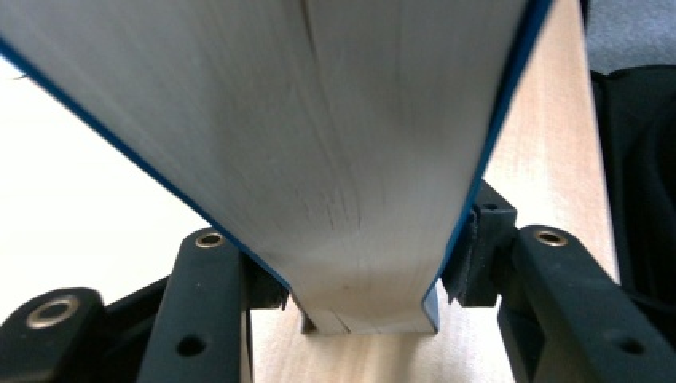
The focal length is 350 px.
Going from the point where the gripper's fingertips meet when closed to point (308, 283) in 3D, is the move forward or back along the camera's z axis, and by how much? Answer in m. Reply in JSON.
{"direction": "back", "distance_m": 0.027}

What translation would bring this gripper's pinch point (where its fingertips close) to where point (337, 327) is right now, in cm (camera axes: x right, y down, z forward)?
(-0.5, 5.3, 1.4)

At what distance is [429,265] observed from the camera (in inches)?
2.95

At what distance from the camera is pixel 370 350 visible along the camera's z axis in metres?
0.123

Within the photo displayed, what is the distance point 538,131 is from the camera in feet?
0.533

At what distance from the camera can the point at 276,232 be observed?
0.205 feet

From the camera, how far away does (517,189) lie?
0.487 ft

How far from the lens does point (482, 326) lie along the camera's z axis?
0.122 metres

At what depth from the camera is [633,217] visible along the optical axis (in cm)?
19.2

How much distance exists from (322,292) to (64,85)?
0.065 m

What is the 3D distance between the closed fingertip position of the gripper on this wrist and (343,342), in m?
0.062

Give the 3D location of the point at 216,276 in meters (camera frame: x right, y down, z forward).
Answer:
(-0.023, 0.016, 0.066)

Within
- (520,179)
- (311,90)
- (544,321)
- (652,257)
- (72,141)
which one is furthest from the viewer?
(72,141)

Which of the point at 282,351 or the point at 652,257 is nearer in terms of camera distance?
the point at 282,351

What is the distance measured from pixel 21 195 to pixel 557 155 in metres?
0.268

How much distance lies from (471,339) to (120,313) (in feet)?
0.354

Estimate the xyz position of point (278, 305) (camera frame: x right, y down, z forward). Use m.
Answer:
(-0.015, 0.028, 0.084)

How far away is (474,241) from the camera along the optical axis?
0.250ft

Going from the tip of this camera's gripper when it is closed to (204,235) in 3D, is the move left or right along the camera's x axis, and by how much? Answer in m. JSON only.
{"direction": "left", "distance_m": 0.035}

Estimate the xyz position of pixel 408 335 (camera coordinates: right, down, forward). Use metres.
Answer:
(0.025, 0.052, 0.124)

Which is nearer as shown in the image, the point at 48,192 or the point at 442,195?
the point at 442,195

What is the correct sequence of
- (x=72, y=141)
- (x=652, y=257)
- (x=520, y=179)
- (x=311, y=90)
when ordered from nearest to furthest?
1. (x=311, y=90)
2. (x=520, y=179)
3. (x=652, y=257)
4. (x=72, y=141)

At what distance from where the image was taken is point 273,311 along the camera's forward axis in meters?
0.133

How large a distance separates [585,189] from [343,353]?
0.120 metres

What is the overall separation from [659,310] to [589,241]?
0.080m

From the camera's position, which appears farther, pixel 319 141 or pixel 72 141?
pixel 72 141
